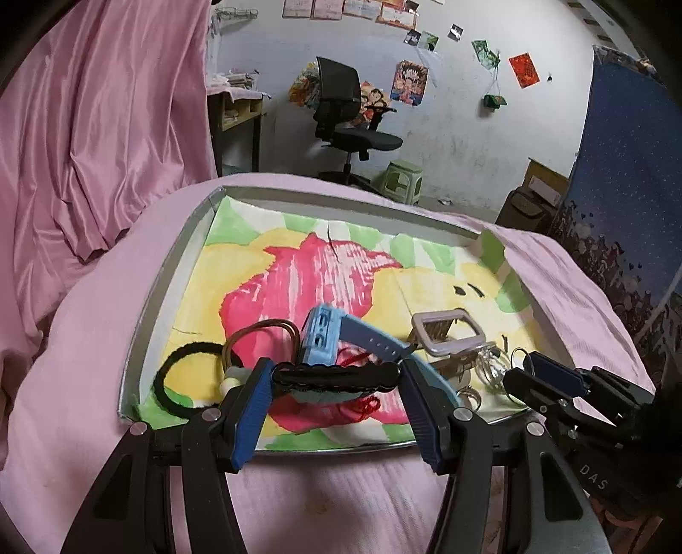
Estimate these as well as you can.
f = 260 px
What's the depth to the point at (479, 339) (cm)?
~15.9 centimetres
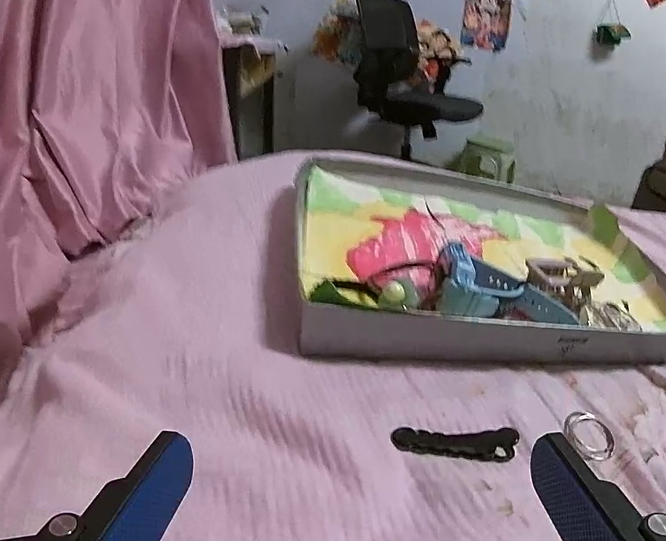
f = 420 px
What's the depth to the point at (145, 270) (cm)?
~28.0 centimetres
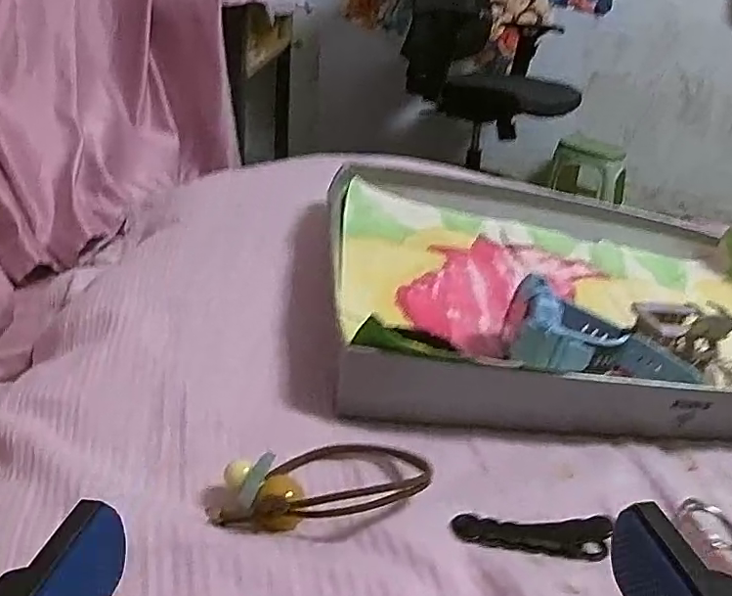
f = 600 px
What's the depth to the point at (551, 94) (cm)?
~170.9 centimetres
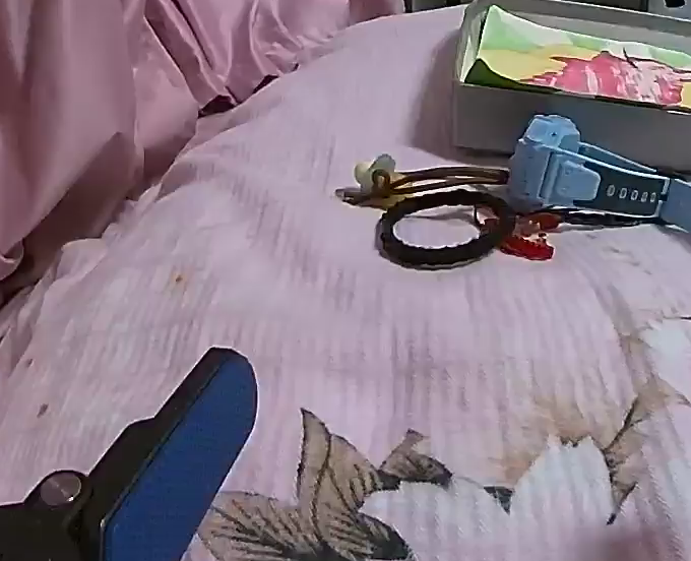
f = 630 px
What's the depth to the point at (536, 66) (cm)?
~42.0 centimetres
